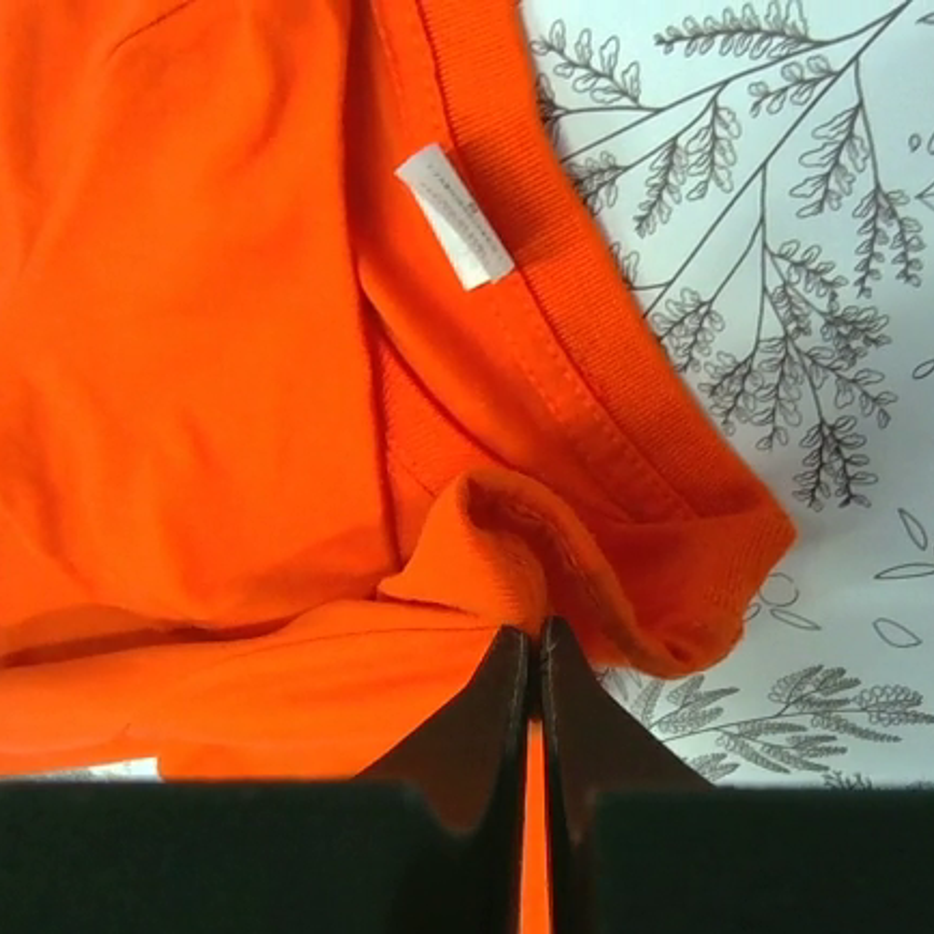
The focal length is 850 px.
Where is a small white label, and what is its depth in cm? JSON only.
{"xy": [470, 242], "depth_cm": 15.6}
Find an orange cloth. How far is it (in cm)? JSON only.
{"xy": [216, 485], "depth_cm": 24.1}
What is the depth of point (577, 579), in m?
0.157
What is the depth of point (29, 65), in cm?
19.7
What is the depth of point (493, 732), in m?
0.092
